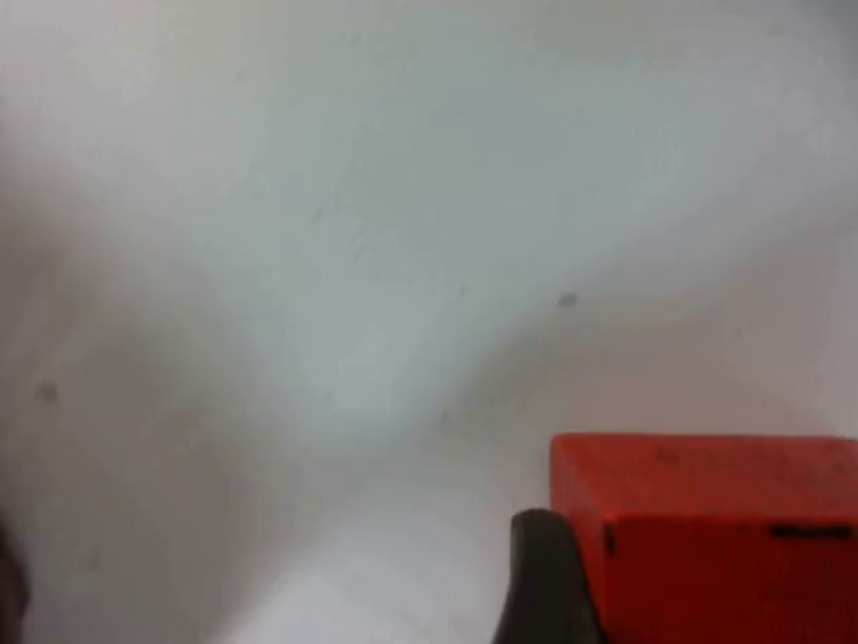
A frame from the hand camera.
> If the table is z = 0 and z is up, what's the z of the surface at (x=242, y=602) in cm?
Its height is 0.0 centimeters.
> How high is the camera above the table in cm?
It's 13.7 centimeters up.
